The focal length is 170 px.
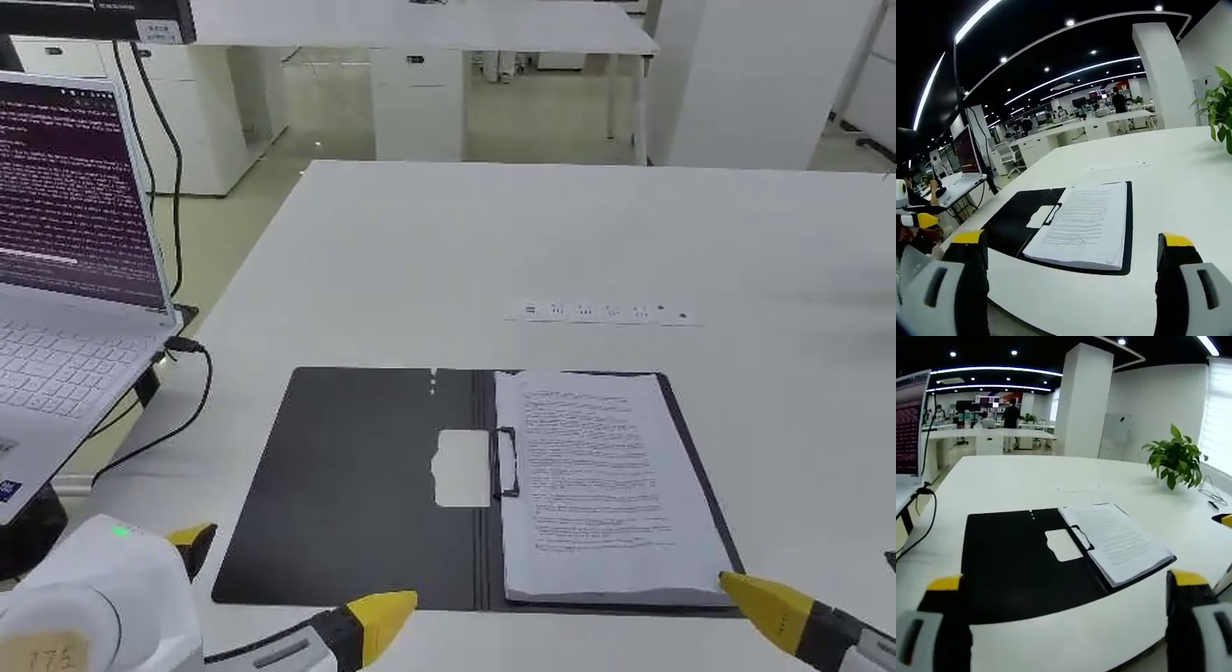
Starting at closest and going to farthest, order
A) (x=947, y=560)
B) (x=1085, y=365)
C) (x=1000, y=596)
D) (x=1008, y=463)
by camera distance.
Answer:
(x=1000, y=596) < (x=947, y=560) < (x=1008, y=463) < (x=1085, y=365)

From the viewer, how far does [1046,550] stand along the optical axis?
367 mm

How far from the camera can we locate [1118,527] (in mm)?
461

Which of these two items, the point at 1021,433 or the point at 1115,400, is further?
the point at 1115,400

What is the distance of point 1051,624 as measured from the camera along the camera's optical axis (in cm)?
21.6

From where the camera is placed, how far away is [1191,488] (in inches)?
40.69

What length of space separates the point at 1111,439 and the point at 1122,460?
1.660 ft

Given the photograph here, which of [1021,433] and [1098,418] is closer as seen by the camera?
[1021,433]

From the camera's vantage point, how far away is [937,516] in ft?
1.31

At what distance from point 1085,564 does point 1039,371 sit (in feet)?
17.95

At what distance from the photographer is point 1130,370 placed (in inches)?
112.22

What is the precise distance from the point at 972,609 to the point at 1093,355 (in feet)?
11.35

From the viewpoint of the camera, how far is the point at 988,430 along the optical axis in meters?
2.64

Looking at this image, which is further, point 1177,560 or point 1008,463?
point 1008,463

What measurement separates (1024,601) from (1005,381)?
7.29 meters

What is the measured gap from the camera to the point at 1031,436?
7.688 feet

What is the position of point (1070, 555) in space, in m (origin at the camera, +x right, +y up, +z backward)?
(0.015, -0.111, -0.361)

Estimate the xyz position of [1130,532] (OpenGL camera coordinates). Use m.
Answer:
(0.180, -0.079, -0.445)

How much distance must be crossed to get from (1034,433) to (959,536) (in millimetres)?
2619

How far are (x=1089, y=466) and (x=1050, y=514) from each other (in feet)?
2.12

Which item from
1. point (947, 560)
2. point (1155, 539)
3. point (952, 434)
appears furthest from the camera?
point (952, 434)

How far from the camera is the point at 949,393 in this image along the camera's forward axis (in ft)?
15.34

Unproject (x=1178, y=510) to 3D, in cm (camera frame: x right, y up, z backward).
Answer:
(51.2, -3.6, -64.5)
